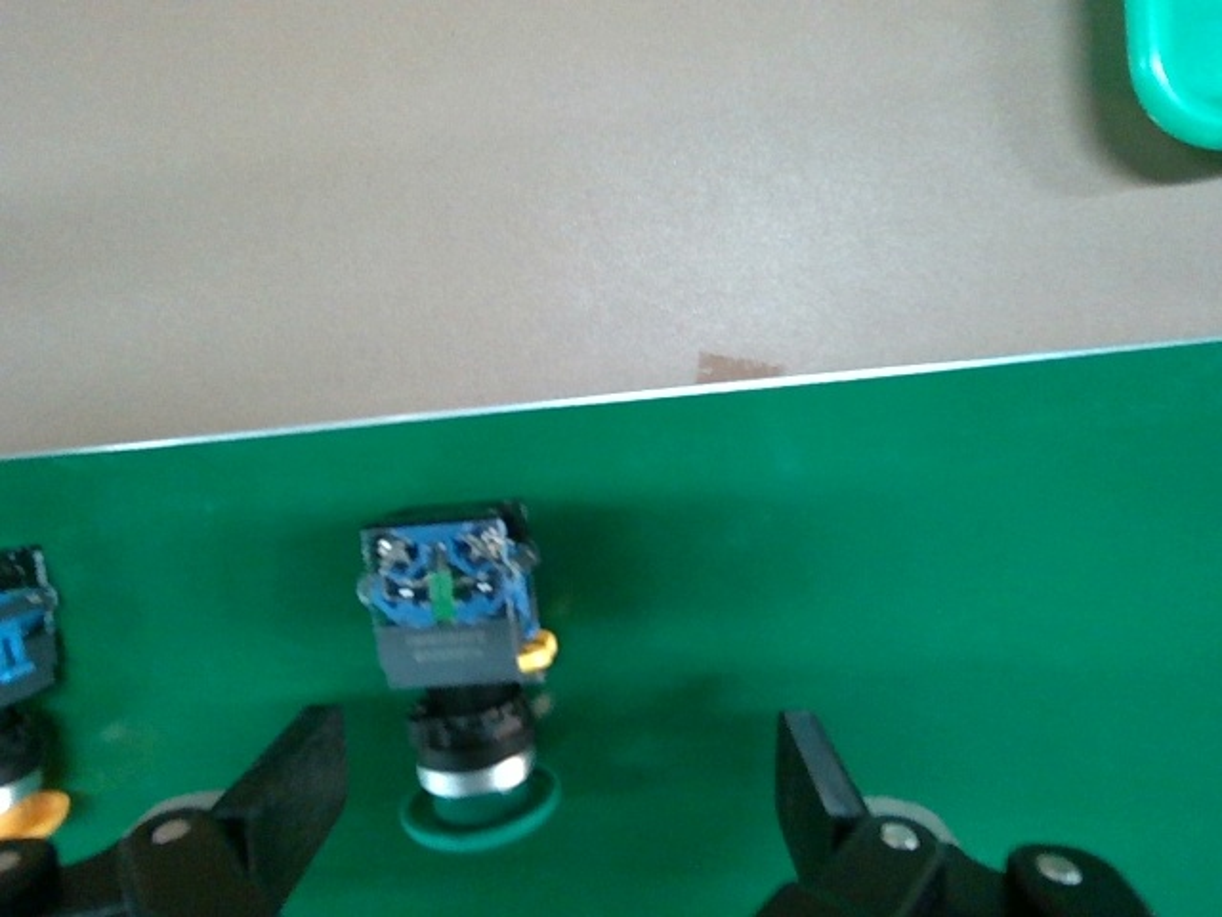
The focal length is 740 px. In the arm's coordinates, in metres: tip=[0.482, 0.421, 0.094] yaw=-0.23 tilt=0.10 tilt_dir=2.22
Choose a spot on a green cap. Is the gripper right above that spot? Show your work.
Green cap: pixel (482, 826)
Spot straight below the gripper: (582, 683)
Offset right in the picture ~ -0.027 m
Offset up in the picture ~ -0.038 m
Picture right, in the arm's axes = (cos(yaw), sin(yaw)) = (cos(-0.23), sin(-0.23)) = (0.974, -0.228)
Picture up, in the arm's axes = (-sin(yaw), cos(yaw)) = (0.228, 0.974)
Move = offset right * picture right + offset up * picture up = -0.027 * (0.974, -0.228) + (-0.038) * (0.228, 0.974) = (-0.035, -0.031) m
Target = tip + move = (0.482, 0.421) + (-0.035, -0.031) = (0.447, 0.390) m
Length of the move = sqrt((-0.035)**2 + (-0.031)**2) = 0.047 m
Lined up (within 0.02 m)? 0.047 >= 0.02, so no
